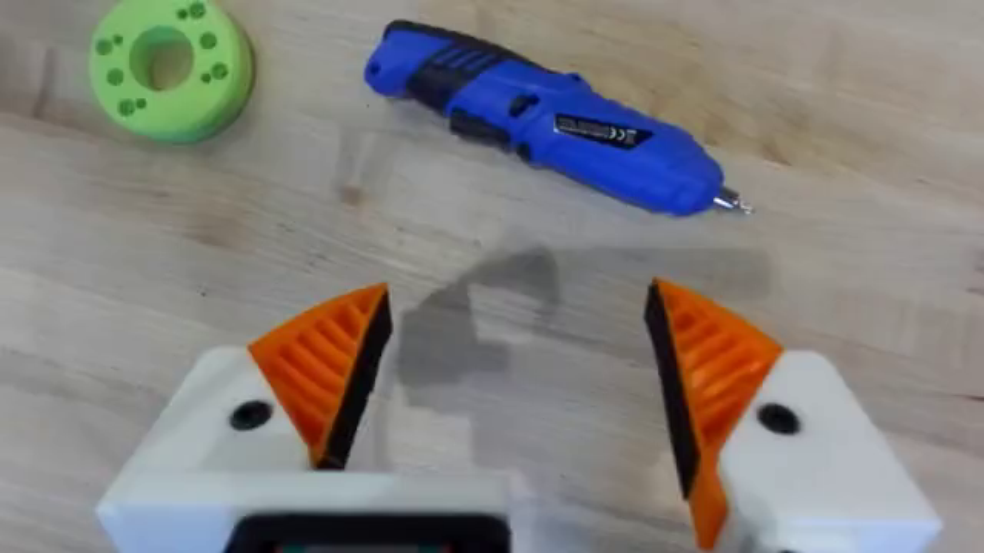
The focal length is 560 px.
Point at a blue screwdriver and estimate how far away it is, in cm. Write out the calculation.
Position in the image: (538, 131)
Endpoints: (545, 168), (581, 79)
Apparent span = sqrt((581 - 545)^2 + (168 - 79)^2) = 96 px
Actual span: about 5.2 cm
Distance from the camera = focal length * actual span / apparent span = 560 * 5.2 / 96 = 30.3 cm
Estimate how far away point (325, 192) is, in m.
0.340
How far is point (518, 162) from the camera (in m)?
0.338
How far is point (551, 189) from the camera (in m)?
0.338
